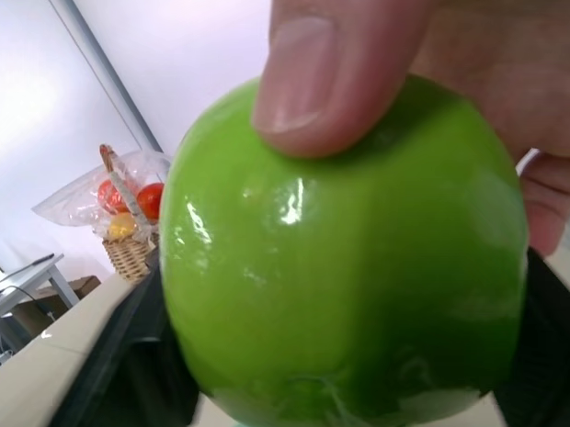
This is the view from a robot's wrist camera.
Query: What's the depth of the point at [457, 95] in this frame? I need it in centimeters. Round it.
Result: 6 cm
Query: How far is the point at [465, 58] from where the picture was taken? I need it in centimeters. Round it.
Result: 9 cm
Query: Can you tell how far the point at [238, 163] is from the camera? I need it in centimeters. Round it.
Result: 6 cm
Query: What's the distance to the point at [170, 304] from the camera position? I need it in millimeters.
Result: 61 mm
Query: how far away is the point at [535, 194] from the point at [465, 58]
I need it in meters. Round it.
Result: 0.05 m
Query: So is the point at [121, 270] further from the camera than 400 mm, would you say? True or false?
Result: true
